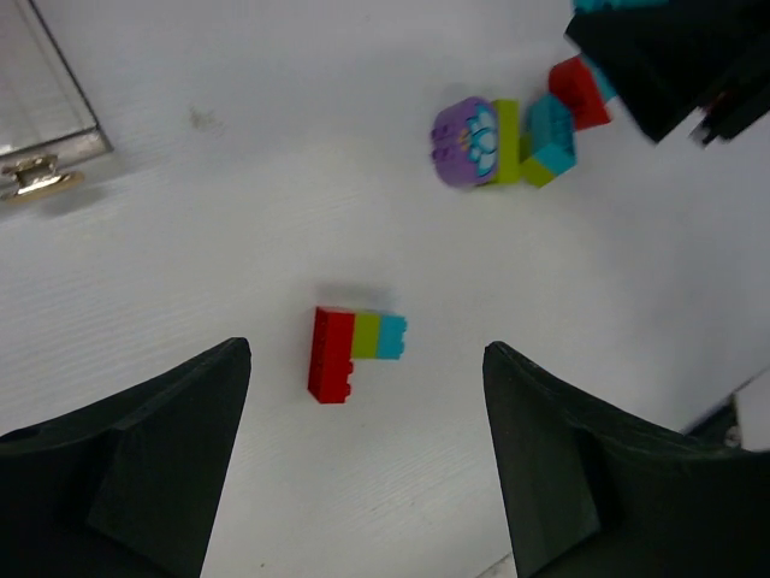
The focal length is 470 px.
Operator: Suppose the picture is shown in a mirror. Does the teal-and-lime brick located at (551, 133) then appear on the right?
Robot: no
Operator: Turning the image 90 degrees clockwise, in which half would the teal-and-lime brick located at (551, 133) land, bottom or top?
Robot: bottom
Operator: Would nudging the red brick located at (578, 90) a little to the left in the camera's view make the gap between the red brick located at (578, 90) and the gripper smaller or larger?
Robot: smaller
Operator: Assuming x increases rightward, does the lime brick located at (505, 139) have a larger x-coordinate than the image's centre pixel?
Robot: yes
